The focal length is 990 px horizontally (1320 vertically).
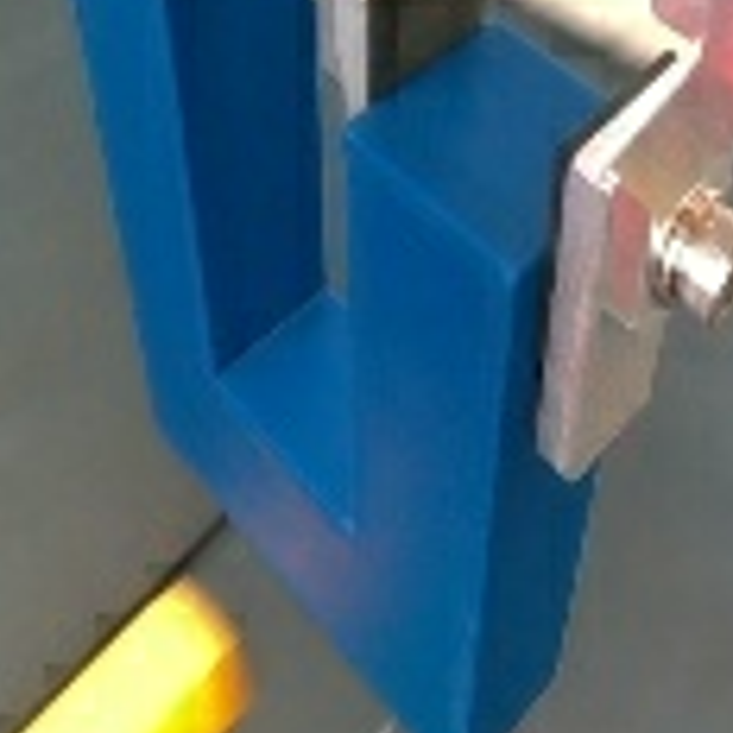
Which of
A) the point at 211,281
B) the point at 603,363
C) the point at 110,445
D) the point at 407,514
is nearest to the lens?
the point at 603,363

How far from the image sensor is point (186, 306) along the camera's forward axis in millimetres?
200

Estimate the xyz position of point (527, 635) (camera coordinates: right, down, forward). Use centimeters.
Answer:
(2.9, 3.7, 17.5)

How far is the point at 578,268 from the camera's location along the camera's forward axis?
11.8 centimetres

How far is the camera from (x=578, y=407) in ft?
0.425

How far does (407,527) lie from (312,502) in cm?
3.2

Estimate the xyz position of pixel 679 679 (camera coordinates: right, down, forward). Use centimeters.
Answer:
(12.1, 9.1, 36.9)

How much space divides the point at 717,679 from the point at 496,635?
23.3 cm

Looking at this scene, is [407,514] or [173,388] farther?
[173,388]

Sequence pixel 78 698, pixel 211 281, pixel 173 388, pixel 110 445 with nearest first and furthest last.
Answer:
pixel 211 281
pixel 173 388
pixel 78 698
pixel 110 445

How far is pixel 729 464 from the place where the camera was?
42.8 cm

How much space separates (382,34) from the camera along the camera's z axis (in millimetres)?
138

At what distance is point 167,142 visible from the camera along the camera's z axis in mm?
179

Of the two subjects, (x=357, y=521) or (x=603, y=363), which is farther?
(x=357, y=521)

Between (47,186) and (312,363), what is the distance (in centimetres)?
27.7

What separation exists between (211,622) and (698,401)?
0.762 ft

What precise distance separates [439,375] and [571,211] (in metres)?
0.032

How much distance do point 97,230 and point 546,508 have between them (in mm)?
338

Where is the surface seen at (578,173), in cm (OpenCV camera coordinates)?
(2.4, -1.6, 11.3)

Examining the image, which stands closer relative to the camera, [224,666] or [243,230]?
[243,230]

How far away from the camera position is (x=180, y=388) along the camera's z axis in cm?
22.0

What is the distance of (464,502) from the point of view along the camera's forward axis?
148mm

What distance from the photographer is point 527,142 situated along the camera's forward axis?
135mm
